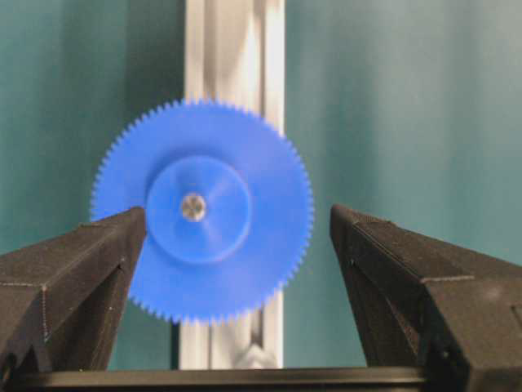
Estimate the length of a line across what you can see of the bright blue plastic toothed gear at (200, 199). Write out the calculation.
Real size ≈ 12.3 cm
Opposite edges: (156, 110), (255, 308)
Size in pixels = √((255 − 156)² + (308 − 110)²) = 221 px
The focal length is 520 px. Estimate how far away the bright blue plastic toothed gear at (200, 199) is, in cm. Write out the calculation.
Distance from the camera = focal length × real size ÷ size in pixels = 520 × 12.3 ÷ 221 = 28.9 cm
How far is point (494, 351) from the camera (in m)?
0.084
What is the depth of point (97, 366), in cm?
12.8
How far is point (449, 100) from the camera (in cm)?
33.9
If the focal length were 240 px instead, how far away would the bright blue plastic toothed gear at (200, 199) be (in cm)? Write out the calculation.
Distance from the camera = focal length × real size ÷ size in pixels = 240 × 12.3 ÷ 221 = 13.4 cm
